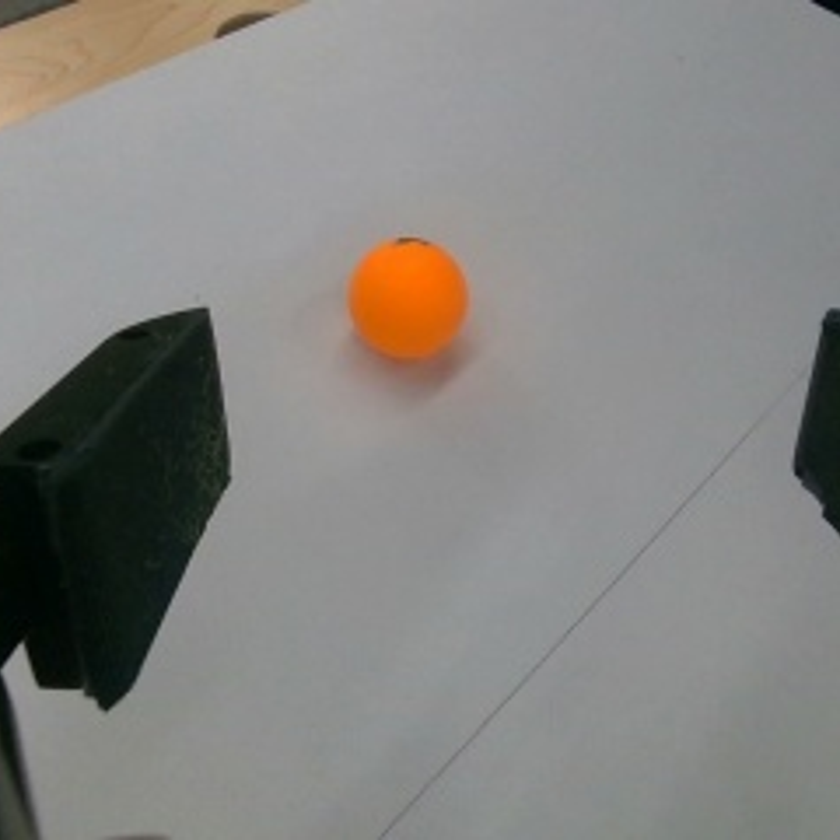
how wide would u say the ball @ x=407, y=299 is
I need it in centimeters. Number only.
4.0
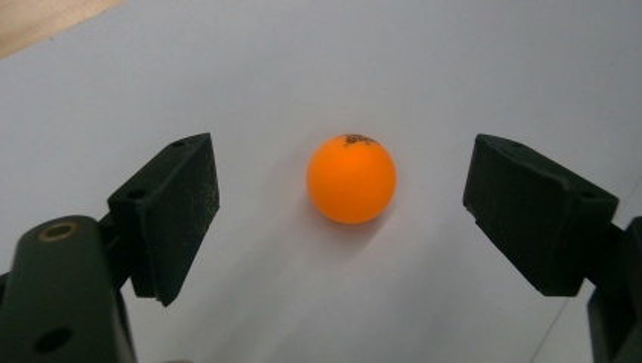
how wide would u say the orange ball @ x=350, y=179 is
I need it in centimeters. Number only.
3.8
